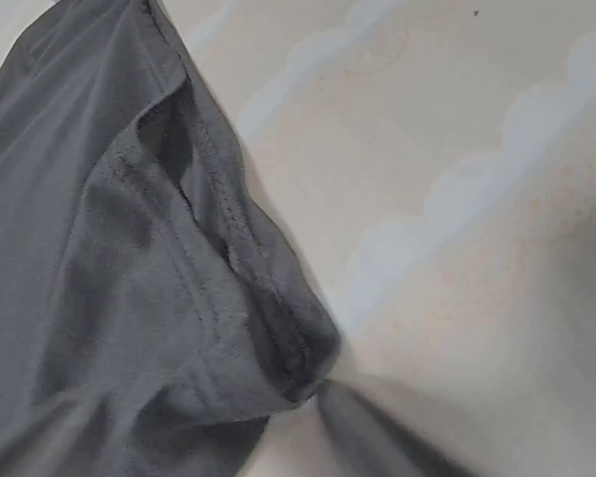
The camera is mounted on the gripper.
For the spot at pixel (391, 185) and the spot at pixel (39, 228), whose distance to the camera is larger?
spot at pixel (39, 228)
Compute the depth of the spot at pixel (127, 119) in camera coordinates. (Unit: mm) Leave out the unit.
174
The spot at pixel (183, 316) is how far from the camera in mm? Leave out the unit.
137
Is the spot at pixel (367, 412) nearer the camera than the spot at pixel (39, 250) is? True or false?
true
